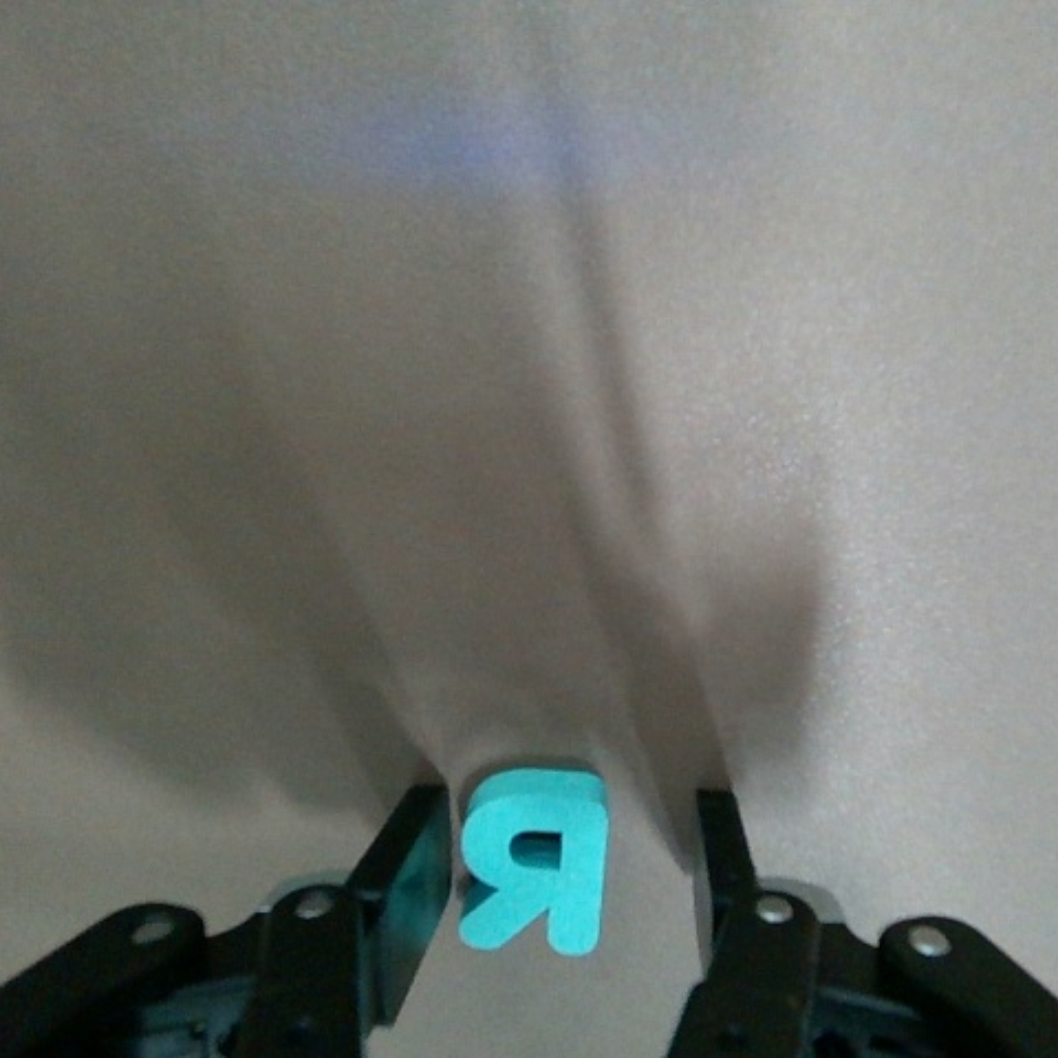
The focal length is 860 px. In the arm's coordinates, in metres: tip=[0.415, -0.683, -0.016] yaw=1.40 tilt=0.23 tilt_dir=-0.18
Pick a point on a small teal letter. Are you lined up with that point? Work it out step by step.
Small teal letter: pixel (536, 821)
Going straight down, the gripper lands at: (570, 861)
Gap right in the image: about -0.004 m
Gap up in the image: about 0.021 m
Image right, in the arm's axes = (cos(yaw), sin(yaw)) = (cos(1.40), sin(1.40)) = (0.170, 0.985)
Image up, in the arm's axes = (-sin(yaw), cos(yaw)) = (-0.985, 0.170)
Move = gap right * image right + gap up * image up = -0.004 * (0.170, 0.985) + 0.021 * (-0.985, 0.170) = (-0.021, 0.000) m
Goal = tip + move = (0.415, -0.683) + (-0.021, 0.000) = (0.394, -0.683) m
Distance to move = sqrt((-0.021)^2 + 0.000^2) = 0.021 m
Lined up (within 0.02 m)? 0.021 >= 0.02, so no
